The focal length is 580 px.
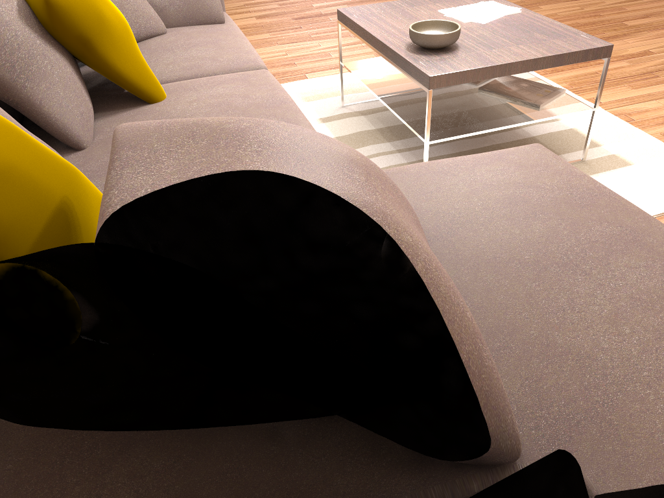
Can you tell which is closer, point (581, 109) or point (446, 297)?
point (446, 297)

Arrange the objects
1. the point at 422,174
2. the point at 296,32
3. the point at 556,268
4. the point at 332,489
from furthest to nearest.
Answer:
the point at 296,32
the point at 422,174
the point at 556,268
the point at 332,489

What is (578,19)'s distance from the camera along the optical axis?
4.58 meters

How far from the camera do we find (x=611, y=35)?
423 cm

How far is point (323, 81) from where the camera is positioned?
374cm

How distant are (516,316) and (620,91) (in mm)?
2874

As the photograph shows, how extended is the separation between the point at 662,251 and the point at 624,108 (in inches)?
89.6

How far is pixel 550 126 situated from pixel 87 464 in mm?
2841

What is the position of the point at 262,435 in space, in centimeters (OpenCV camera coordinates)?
(-11, 31, 94)

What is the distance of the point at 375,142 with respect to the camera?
3009 millimetres

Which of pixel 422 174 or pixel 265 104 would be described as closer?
pixel 422 174

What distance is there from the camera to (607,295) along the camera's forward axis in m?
1.16

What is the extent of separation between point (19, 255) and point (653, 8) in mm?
5292

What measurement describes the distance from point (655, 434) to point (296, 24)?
4550mm

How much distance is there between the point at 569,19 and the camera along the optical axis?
4.61 m

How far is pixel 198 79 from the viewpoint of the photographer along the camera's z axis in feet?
7.62

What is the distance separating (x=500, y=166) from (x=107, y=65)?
136cm

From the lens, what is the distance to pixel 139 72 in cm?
207

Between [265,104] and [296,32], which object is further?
[296,32]

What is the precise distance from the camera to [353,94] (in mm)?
3537

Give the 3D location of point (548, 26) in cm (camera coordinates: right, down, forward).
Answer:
(100, -103, 266)

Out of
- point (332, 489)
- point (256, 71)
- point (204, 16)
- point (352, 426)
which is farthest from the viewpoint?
point (204, 16)

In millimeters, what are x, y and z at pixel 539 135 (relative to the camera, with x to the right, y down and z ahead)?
(1080, -588, 2987)
